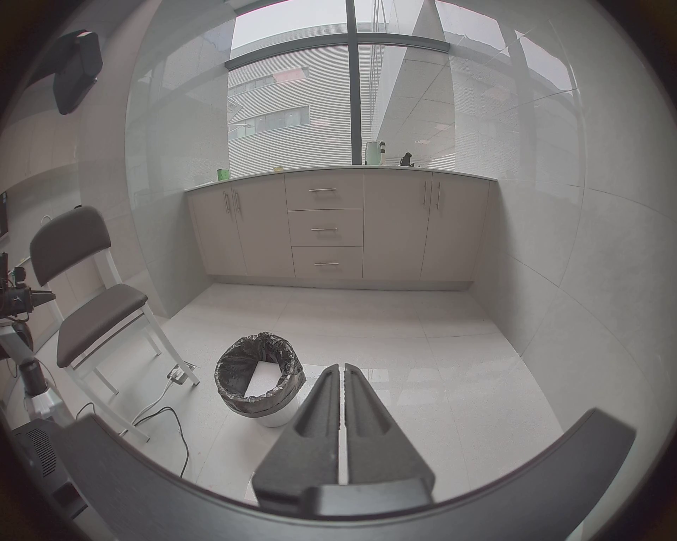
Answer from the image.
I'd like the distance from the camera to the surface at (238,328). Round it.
36 inches.

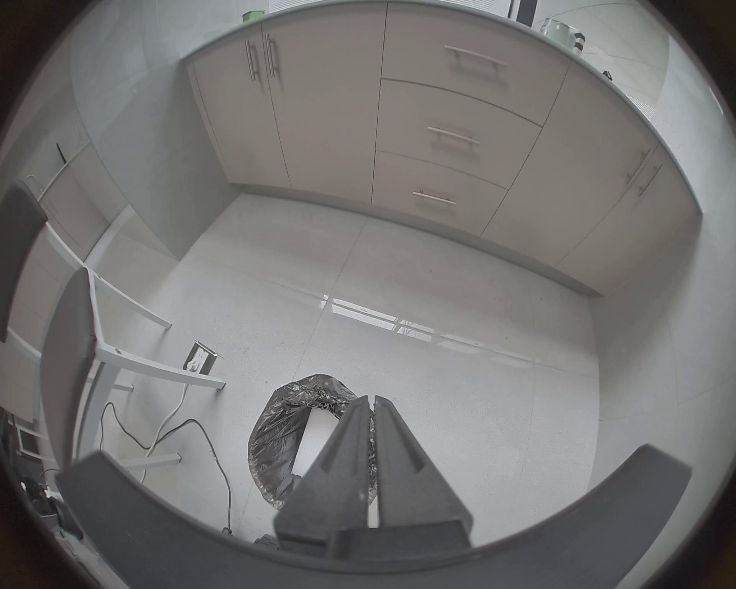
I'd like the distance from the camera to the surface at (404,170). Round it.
23 inches.

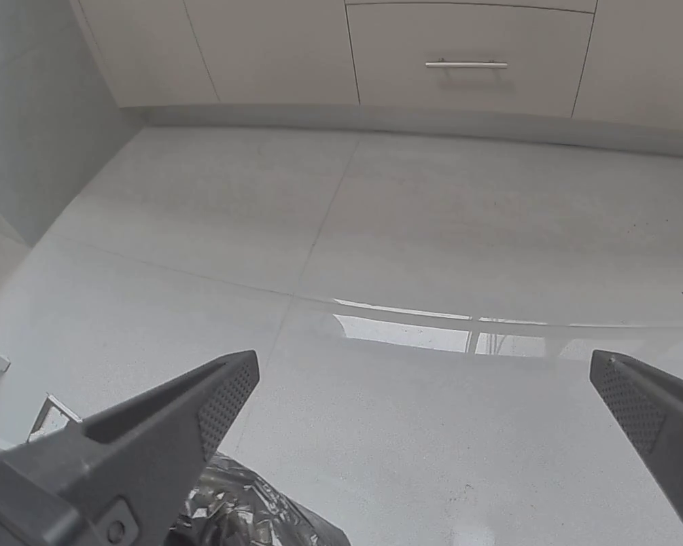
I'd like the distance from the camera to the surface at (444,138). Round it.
30 inches.

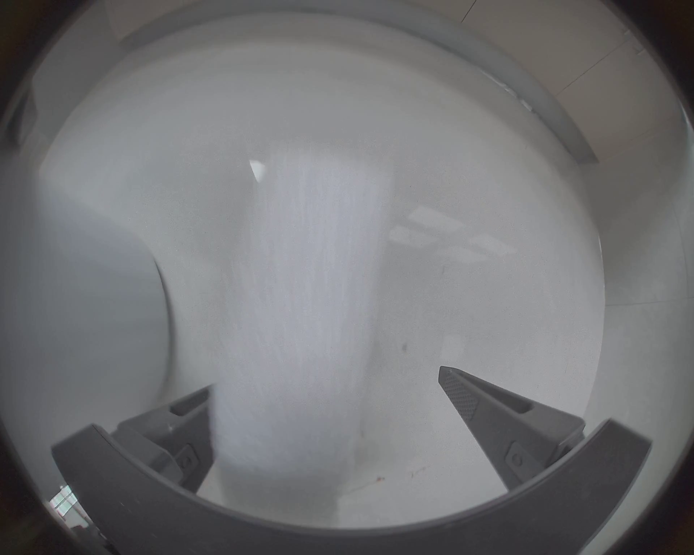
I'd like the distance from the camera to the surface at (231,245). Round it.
5 inches.

